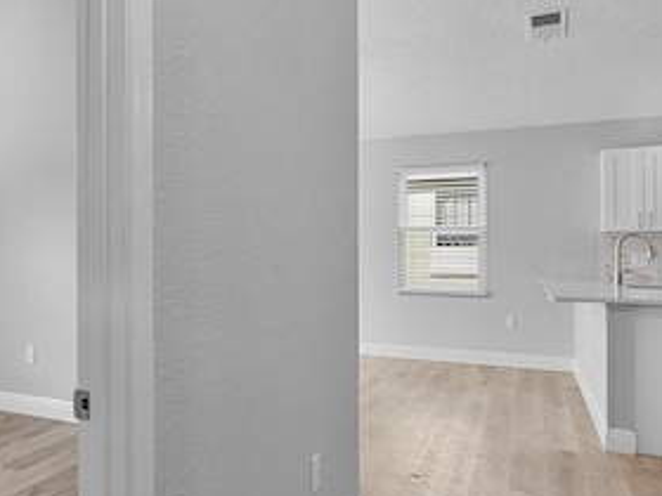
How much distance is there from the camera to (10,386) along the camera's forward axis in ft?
14.7

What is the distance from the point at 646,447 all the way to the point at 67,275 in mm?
3461

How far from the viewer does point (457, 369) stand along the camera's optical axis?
709cm

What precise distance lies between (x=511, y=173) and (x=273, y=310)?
19.2ft

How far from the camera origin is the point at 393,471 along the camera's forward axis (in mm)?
3804

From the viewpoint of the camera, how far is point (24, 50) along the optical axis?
4.33 meters

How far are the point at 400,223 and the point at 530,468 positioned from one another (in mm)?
4068

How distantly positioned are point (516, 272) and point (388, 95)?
92.5 inches

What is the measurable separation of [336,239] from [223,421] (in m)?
1.03

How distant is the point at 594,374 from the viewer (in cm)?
517

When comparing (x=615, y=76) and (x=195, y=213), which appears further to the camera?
(x=615, y=76)

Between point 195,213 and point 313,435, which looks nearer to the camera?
point 195,213

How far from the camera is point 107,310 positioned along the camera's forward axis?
4.18 ft

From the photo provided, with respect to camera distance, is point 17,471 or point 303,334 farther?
point 17,471

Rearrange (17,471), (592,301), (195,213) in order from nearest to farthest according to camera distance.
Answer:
1. (195,213)
2. (17,471)
3. (592,301)

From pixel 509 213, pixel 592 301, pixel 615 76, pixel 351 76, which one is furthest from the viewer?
pixel 509 213

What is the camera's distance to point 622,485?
381cm

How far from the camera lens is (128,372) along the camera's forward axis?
128cm

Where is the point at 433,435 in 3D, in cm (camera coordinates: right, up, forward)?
(58, -114, 459)

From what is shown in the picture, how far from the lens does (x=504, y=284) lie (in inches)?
294

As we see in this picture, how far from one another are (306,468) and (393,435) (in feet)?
7.78

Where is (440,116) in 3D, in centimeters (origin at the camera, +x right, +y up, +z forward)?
(97, 124, 695)

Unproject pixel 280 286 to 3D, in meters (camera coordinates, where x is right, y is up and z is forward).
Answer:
(-0.15, -0.11, 2.01)
